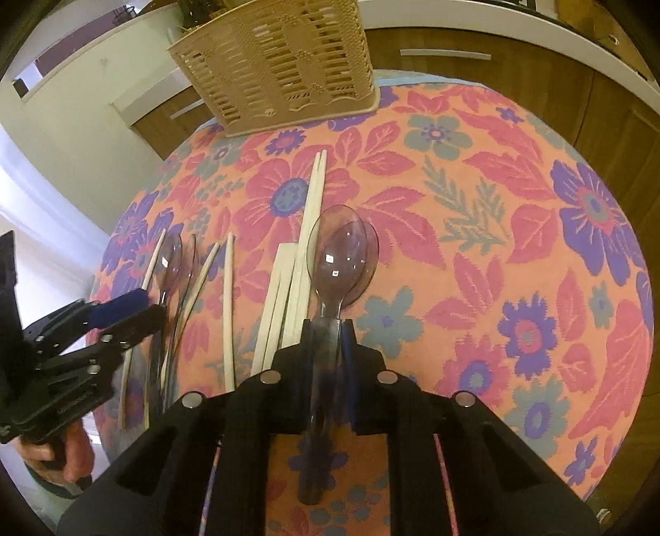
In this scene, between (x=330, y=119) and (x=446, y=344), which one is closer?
(x=446, y=344)

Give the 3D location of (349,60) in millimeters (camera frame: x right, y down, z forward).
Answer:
(18, -180, 165)

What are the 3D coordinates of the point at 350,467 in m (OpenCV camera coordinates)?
(0.011, 0.101, 0.099)

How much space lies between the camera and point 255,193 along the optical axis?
0.199 m

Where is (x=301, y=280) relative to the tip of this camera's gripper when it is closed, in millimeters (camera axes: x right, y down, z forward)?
(-17, -29, 20)

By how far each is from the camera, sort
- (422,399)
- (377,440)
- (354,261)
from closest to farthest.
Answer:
(422,399)
(377,440)
(354,261)

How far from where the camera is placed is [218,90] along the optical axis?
0.199 metres

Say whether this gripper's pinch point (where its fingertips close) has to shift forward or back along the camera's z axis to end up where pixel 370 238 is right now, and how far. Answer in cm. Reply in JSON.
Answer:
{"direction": "forward", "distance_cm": 1.9}

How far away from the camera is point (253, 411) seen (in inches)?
2.44

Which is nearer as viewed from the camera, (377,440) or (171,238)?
(377,440)

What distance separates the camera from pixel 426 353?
0.116 meters

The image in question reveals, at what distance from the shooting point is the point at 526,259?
4.65 inches

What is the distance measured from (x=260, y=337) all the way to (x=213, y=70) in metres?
0.248

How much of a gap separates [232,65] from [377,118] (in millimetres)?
151

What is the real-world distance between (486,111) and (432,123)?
7.1 centimetres

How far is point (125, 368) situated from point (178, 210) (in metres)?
0.167

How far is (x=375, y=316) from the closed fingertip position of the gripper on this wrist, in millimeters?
26

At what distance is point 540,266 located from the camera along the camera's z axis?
0.113 m

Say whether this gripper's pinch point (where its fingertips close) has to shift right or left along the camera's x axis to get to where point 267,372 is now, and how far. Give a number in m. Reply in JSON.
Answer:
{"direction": "left", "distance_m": 0.022}

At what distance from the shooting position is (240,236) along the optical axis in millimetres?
183

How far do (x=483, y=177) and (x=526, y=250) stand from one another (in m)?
0.063

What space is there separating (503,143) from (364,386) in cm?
21.5

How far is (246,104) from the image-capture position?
0.216m

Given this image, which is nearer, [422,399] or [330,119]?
[422,399]

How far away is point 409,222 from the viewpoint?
0.492 ft

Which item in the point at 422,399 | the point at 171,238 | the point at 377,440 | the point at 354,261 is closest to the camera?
the point at 422,399

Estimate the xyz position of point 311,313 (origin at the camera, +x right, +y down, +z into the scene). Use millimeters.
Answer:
(-10, 25, 142)
